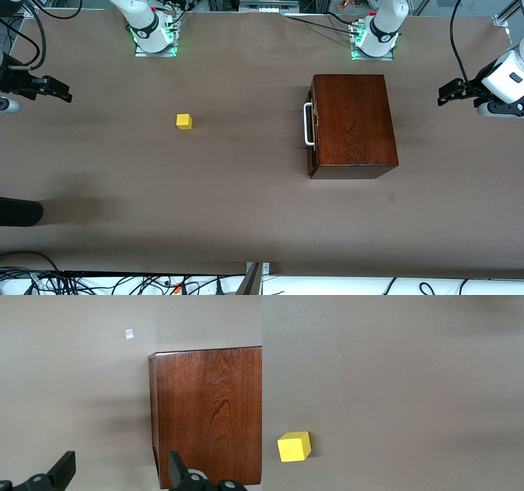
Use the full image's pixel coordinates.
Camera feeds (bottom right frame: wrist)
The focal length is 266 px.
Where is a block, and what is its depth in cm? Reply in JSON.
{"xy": [294, 446], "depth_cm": 53.8}
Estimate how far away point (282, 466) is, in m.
0.60
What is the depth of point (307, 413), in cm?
57.7
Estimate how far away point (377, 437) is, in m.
0.59
